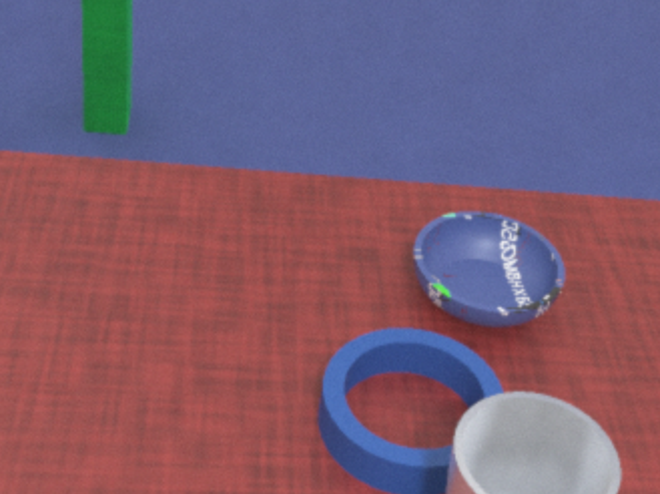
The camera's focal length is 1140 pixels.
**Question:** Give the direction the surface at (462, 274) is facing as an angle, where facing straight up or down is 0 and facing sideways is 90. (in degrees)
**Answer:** 0

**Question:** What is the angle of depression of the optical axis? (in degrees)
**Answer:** 40

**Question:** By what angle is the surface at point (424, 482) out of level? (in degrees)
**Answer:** 90

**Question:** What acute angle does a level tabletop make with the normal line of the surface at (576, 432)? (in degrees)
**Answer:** 4

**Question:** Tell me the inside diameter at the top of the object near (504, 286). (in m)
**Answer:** 0.085

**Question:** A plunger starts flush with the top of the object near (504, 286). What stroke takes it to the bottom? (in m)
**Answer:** 0.024

